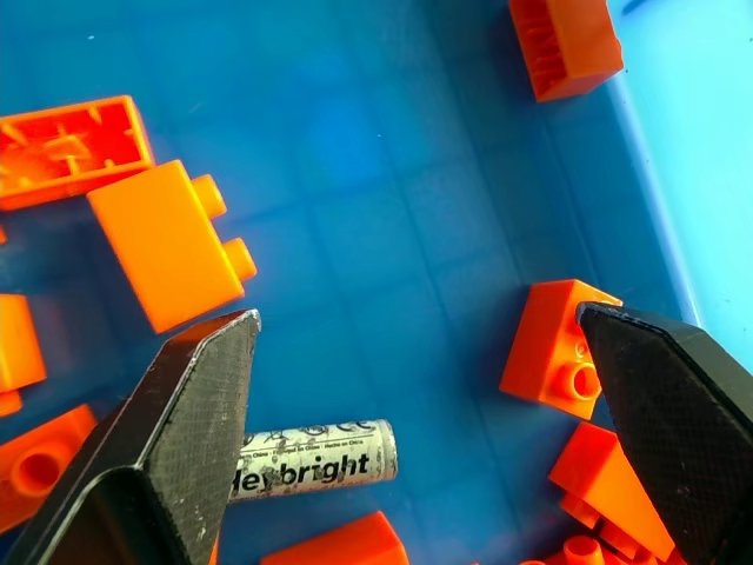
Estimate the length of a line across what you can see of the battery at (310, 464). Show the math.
True span ≈ 1.5 cm
Edges: (306, 427), (314, 489)
Apparent span = √((314 - 306)² + (489 - 427)²) = 63 px
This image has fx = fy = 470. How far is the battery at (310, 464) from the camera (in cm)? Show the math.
Depth = focal length · true span / apparent span = 470 · 1.5 / 63 = 11.2 cm
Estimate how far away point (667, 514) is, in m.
0.072
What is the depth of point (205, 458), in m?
0.070
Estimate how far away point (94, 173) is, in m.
0.099
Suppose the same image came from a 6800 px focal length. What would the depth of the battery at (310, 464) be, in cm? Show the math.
Depth = focal length · true span / apparent span = 6800 · 1.5 / 63 = 161.9 cm
